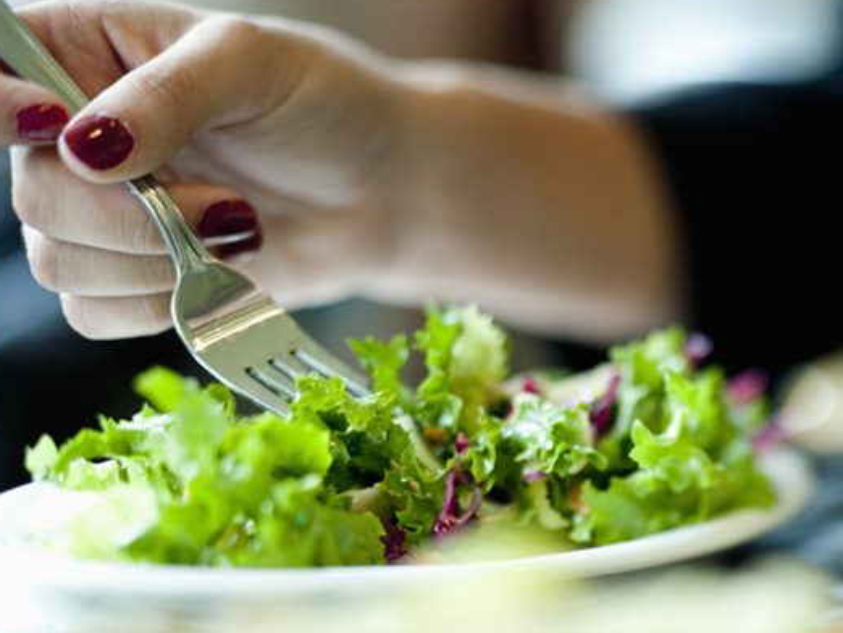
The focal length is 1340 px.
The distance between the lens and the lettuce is 36.0 centimetres.
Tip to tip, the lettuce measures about 20.0 centimetres.
